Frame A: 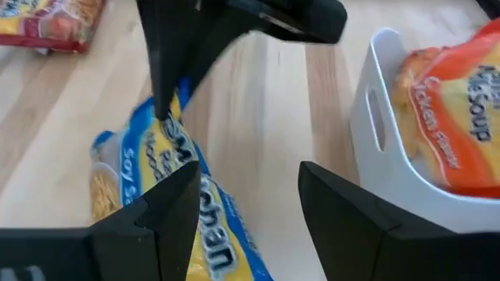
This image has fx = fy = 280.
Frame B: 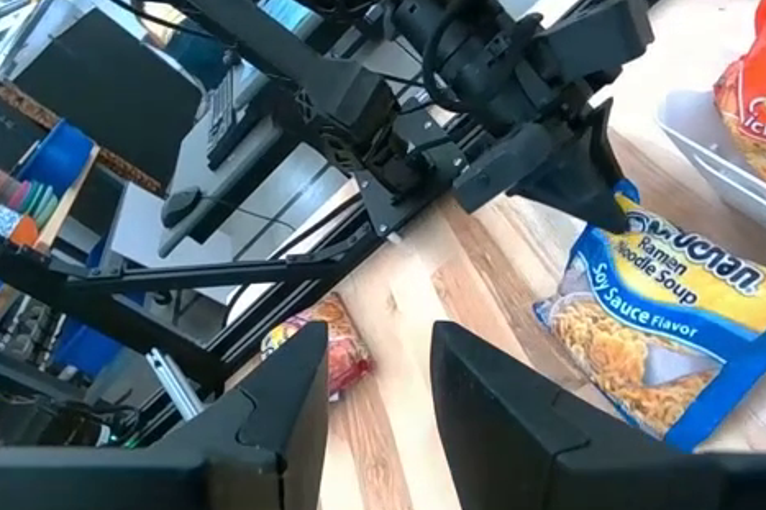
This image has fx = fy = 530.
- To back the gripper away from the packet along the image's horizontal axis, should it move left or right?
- Left
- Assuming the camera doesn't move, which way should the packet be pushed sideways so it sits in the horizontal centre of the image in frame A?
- Right
